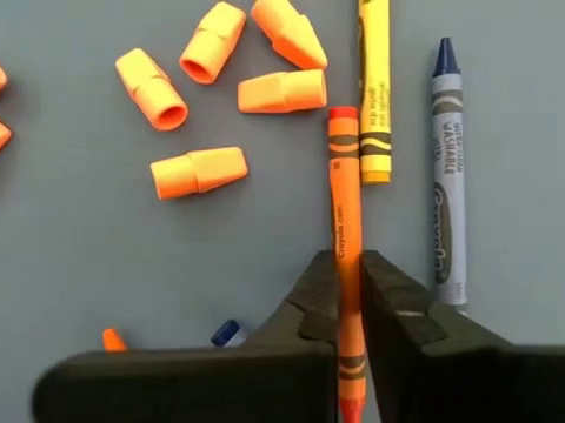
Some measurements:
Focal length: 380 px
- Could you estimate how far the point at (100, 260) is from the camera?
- ~0.108 meters
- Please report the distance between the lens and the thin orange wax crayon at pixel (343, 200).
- ~0.103 meters
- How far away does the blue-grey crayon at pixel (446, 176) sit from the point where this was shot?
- ~0.105 meters
